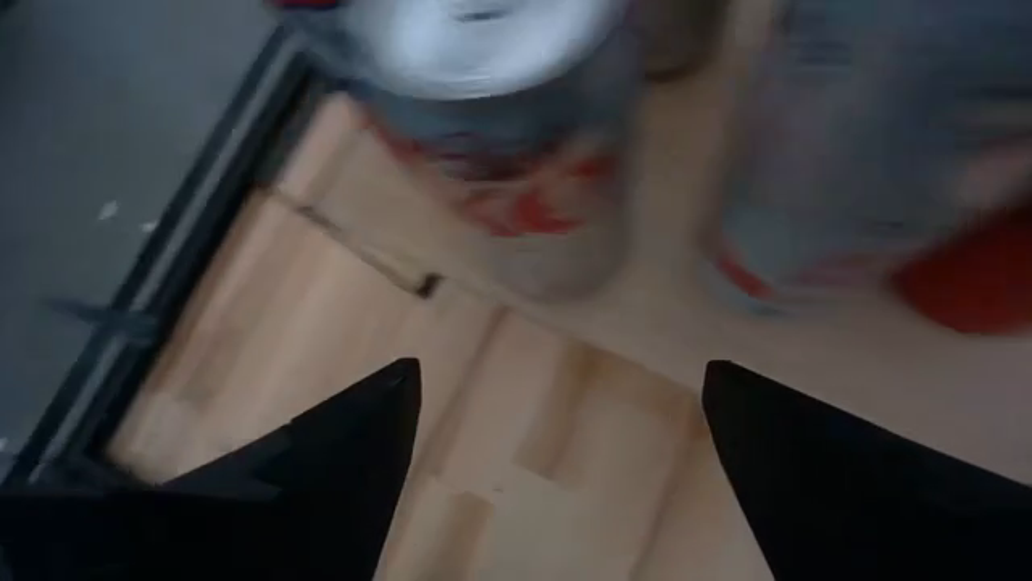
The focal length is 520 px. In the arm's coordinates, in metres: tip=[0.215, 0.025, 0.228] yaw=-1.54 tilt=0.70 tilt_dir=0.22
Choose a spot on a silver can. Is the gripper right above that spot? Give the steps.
Silver can: pixel (482, 131)
Where the gripper would land: (595, 447)
Gap right in the picture ≈ -0.014 m
Gap up in the picture ≈ 0.049 m
Picture right, in the arm's axes = (cos(yaw), sin(yaw)) = (cos(-1.54), sin(-1.54)) = (0.031, -1.000)
Picture up, in the arm's axes = (-sin(yaw), cos(yaw)) = (1.000, 0.031)
Move = gap right * picture right + gap up * picture up = -0.014 * (0.031, -1.000) + 0.049 * (1.000, 0.031) = (0.049, 0.016) m
New position = tip + move = (0.215, 0.025) + (0.049, 0.016) = (0.264, 0.041) m
Length of the move = sqrt(0.049^2 + 0.016^2) = 0.052 m
Lined up (within 0.02 m)? 0.052 >= 0.02, so no
